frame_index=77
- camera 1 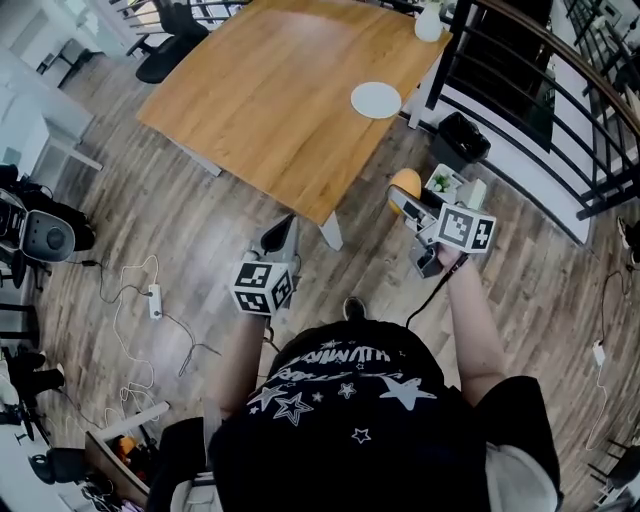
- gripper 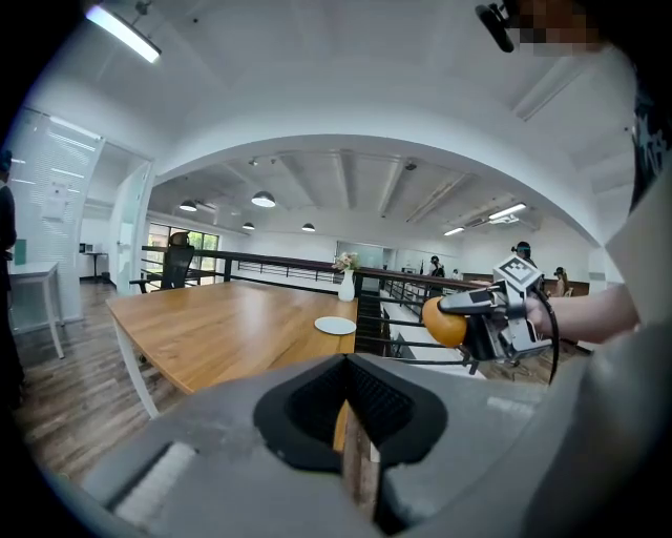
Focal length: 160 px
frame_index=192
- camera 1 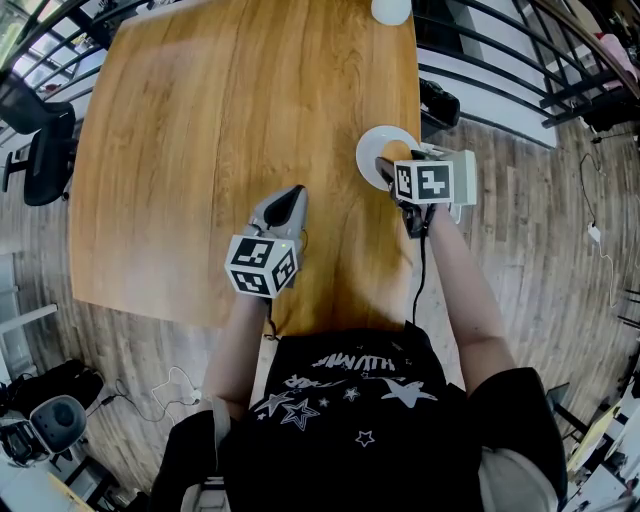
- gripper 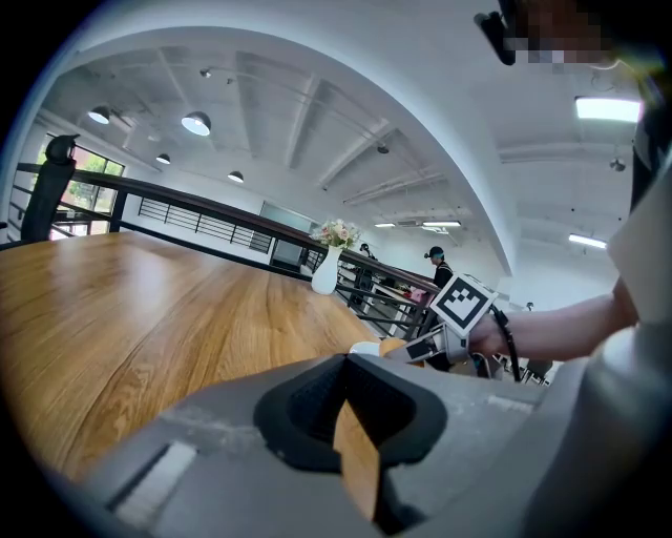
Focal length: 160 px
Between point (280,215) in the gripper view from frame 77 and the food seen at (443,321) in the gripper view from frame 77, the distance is 6.78m.
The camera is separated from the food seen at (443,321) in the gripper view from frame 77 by 0.22m.
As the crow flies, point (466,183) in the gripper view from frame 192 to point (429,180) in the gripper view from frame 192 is 2.09m.
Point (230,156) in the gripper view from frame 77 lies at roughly 1.50m from the camera.
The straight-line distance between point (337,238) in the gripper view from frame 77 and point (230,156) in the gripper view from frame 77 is 4.63m.
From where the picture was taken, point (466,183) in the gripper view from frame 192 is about 1.23m away.
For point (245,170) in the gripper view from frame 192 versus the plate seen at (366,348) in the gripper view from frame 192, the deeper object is point (245,170) in the gripper view from frame 192.
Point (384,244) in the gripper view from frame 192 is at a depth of 6.10m.
